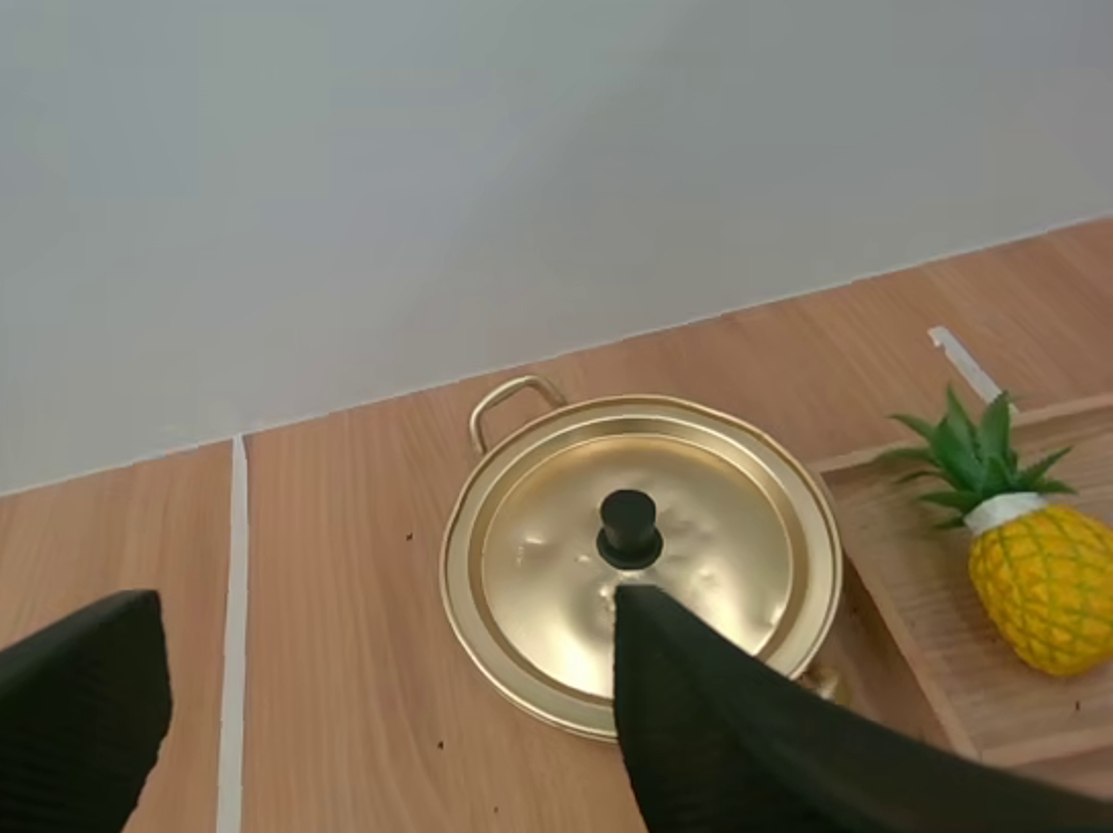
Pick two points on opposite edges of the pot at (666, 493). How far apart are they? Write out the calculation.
Physical size ≈ 16.5 cm
Edges: (446, 538), (837, 600)
Size in the image = √((837 - 446)² + (600 - 538)²) = 396 px
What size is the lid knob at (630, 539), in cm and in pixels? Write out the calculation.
Physical size ≈ 3.3 cm
Edges: (630, 491), (630, 568)
Size in the image = 568 - 491 = 77 px
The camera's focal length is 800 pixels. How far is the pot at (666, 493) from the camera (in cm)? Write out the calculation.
Depth = focal length · physical size / size in the image = 800 · 16.5 / 396 = 33.3 cm
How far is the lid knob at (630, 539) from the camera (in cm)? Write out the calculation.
Depth = focal length · physical size / size in the image = 800 · 3.3 / 77 = 34.3 cm
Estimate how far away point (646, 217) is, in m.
0.46
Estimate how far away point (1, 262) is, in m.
0.41
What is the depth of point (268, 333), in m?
0.48
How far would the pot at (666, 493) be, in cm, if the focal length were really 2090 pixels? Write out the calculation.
Depth = focal length · physical size / size in the image = 2090 · 16.5 / 396 = 87.1 cm
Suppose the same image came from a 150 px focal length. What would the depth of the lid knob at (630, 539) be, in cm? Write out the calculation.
Depth = focal length · physical size / size in the image = 150 · 3.3 / 77 = 6.4 cm
